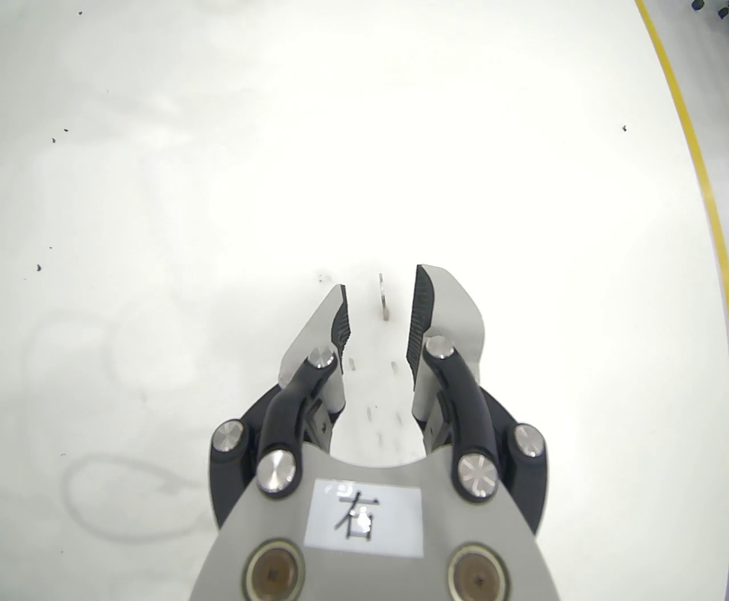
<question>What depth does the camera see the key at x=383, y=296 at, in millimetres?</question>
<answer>155 mm.</answer>
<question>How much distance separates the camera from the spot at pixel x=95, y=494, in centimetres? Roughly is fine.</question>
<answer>14 cm.</answer>
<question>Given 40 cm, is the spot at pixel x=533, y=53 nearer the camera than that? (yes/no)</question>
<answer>Yes.</answer>
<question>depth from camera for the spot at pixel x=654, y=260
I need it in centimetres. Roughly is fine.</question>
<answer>18 cm.</answer>
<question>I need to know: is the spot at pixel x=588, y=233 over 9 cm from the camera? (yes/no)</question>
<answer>Yes.</answer>
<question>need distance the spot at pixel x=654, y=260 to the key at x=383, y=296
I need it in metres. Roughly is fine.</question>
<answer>0.19 m.</answer>
